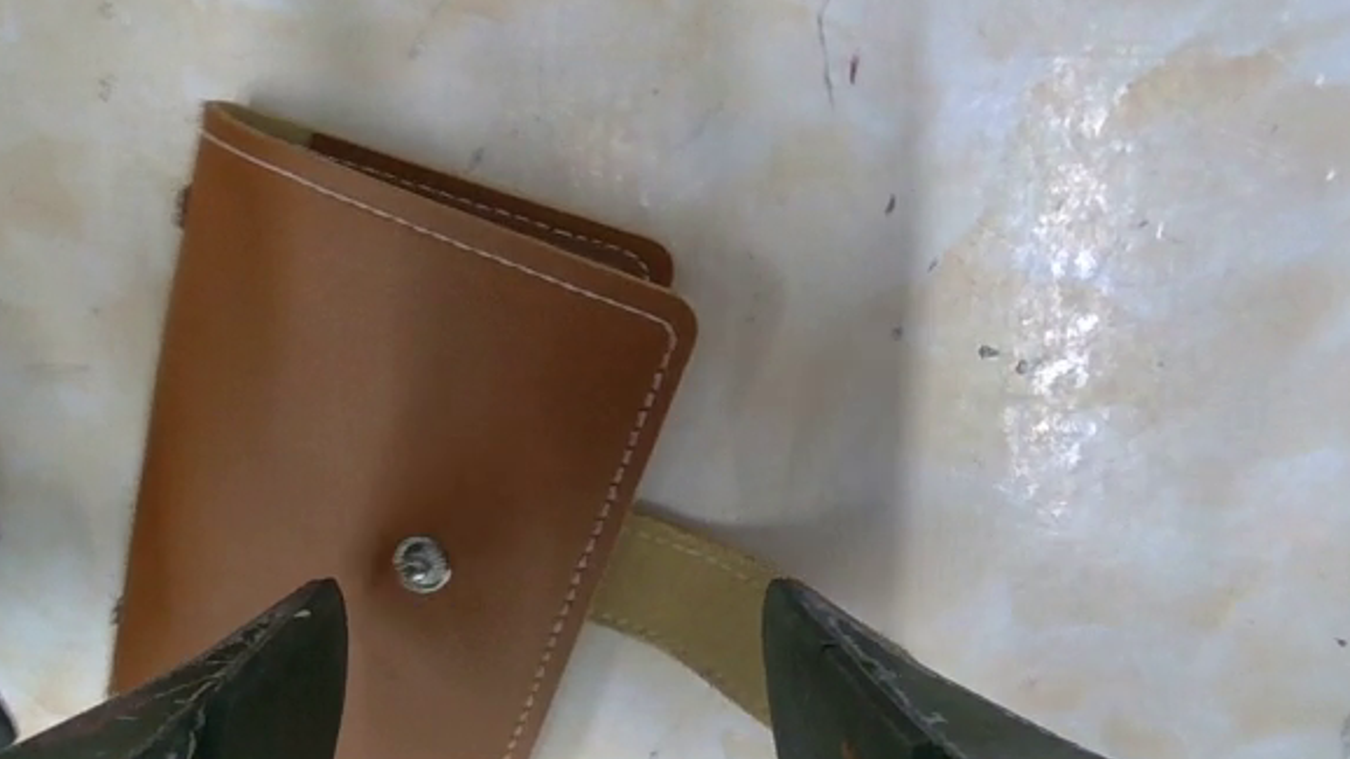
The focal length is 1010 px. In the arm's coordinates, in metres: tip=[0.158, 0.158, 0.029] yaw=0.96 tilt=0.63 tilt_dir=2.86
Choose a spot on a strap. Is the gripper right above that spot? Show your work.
Strap: at (680, 592)
Spot straight below the gripper: (558, 595)
Error right in the image ≈ 0.016 m
Error up in the image ≈ -0.006 m
Image right, in the arm's axes = (cos(yaw), sin(yaw)) = (cos(0.96), sin(0.96)) = (0.574, 0.819)
Image up, in the arm's axes = (-sin(yaw), cos(yaw)) = (-0.819, 0.574)
Move = error right × image right + error up × image up = 0.016 × (0.574, 0.819) + (-0.006) × (-0.819, 0.574) = (0.014, 0.010) m
Goal = tip + move = (0.158, 0.158) + (0.014, 0.010) = (0.172, 0.168) m
Distance to move = √(0.014² + 0.010²) = 0.017 m
Lined up (within 0.02 m)? 0.017 < 0.02, so yes
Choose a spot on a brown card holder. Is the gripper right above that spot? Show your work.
Brown card holder: at (426, 335)
Spot straight below the gripper: (558, 595)
Error right in the image ≈ -0.018 m
Error up in the image ≈ 0.038 m
Image right, in the arm's axes = (cos(yaw), sin(yaw)) = (cos(0.96), sin(0.96)) = (0.574, 0.819)
Image up, in the arm's axes = (-sin(yaw), cos(yaw)) = (-0.819, 0.574)
Move = error right × image right + error up × image up = -0.018 × (0.574, 0.819) + 0.038 × (-0.819, 0.574) = (-0.041, 0.007) m
Goal = tip + move = (0.158, 0.158) + (-0.041, 0.007) = (0.117, 0.165) m
Distance to move = √((-0.041)² + 0.007²) = 0.042 m
Lined up (within 0.02 m)? 0.042 ≥ 0.02, so no
